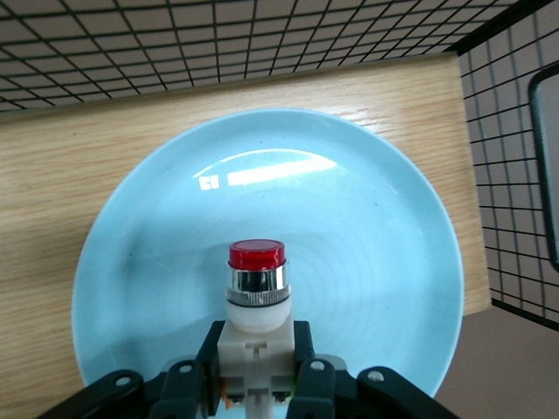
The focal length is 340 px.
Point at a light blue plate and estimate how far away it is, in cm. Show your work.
Pixel: (306, 179)
Edge pixels: (86, 243), (458, 254)
Apparent span = √((458 - 86)² + (254 - 243)²) = 372 px
Real span ≈ 18.3 cm
Distance from the camera = focal length × real span / apparent span = 340 × 18.3 / 372 = 16.7 cm
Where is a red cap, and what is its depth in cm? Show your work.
Pixel: (255, 253)
Edge pixels: (230, 254), (284, 254)
Apparent span = 284 - 230 = 54 px
Real span ≈ 2.2 cm
Distance from the camera = focal length × real span / apparent span = 340 × 2.2 / 54 = 13.9 cm
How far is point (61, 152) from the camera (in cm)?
15.4
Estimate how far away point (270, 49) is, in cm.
14.4
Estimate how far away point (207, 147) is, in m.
0.157
